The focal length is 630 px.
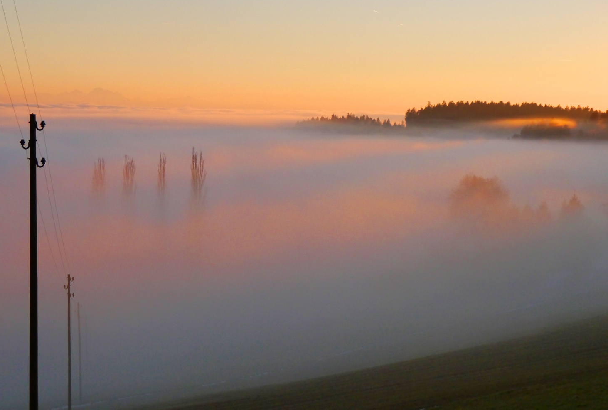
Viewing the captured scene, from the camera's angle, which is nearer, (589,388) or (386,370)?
(589,388)

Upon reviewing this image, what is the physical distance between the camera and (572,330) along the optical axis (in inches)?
2282

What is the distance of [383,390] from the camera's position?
3615 centimetres

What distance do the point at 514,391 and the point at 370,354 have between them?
51.8 metres

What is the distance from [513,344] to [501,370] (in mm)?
17560

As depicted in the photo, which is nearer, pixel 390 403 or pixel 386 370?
pixel 390 403

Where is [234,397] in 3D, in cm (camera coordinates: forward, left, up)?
(4318, 480, -1326)

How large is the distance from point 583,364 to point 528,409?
11.9 m

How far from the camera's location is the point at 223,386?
61.4 metres

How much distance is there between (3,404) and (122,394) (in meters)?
15.5

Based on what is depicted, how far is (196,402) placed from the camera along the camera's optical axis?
145 feet

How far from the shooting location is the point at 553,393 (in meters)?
26.7

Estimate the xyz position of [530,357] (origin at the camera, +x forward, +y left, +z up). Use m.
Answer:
(42.59, -15.38, -10.35)

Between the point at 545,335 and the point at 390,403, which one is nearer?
the point at 390,403

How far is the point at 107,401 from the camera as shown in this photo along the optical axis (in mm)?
60504

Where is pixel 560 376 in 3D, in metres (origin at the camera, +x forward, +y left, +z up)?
(31.71, -13.00, -8.73)

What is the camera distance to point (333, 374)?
5747 cm

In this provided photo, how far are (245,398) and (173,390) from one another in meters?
27.5

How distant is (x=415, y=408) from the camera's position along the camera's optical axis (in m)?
28.6

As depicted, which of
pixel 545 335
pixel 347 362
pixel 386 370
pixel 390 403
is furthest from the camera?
pixel 347 362

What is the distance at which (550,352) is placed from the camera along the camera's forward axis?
1692 inches

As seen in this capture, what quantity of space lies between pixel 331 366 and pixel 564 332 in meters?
26.0

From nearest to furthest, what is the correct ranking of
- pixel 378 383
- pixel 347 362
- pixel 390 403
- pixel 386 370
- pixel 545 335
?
pixel 390 403 < pixel 378 383 < pixel 386 370 < pixel 545 335 < pixel 347 362
